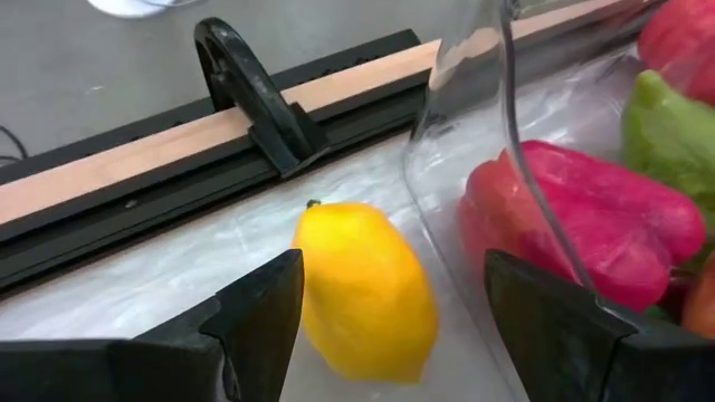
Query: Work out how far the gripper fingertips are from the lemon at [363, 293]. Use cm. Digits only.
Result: 1.3
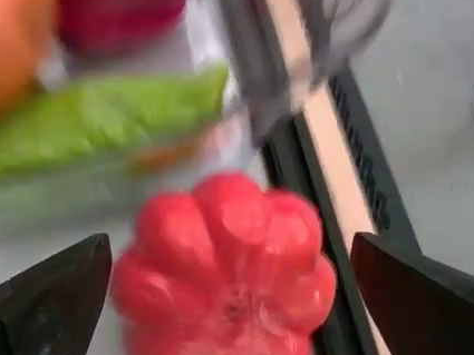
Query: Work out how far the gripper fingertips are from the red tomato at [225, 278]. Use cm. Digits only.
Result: 1.1
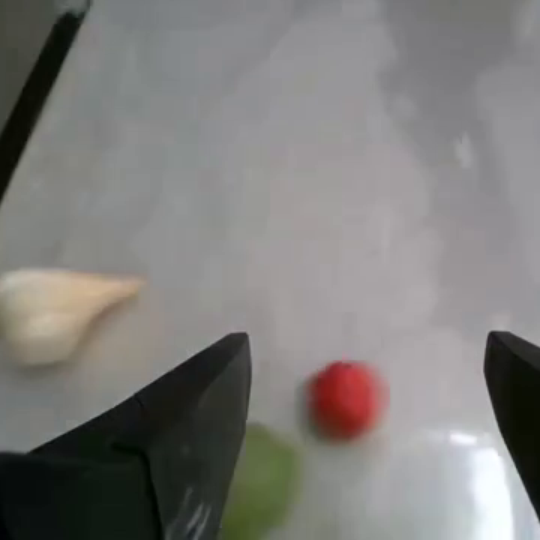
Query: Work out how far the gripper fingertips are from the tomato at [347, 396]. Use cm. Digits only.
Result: 9.9
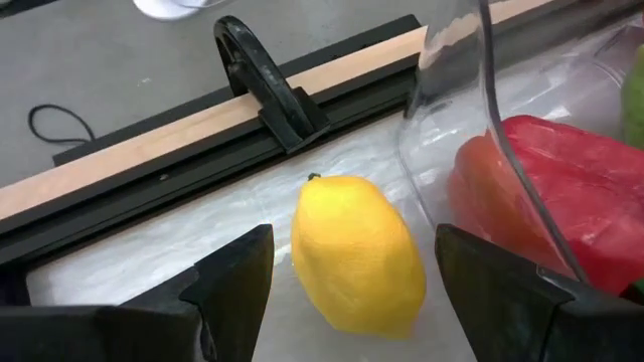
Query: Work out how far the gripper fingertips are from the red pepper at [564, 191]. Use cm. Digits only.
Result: 7.2
